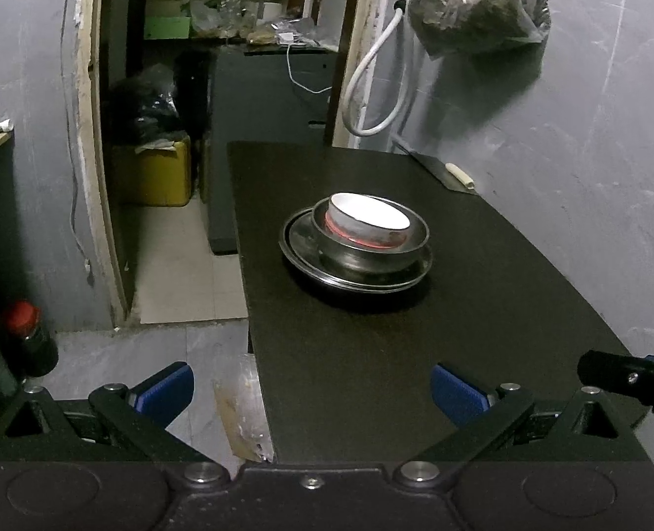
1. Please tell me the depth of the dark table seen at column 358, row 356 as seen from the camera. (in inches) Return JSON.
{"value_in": 12.3}
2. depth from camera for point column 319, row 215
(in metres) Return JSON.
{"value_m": 0.386}
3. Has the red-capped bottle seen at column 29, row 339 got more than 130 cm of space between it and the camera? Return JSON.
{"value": false}
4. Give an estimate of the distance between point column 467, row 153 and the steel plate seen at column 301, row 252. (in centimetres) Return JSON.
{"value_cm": 52.0}
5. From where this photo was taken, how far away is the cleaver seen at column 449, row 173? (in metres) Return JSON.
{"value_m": 0.742}
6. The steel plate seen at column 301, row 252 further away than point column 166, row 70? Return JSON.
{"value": false}
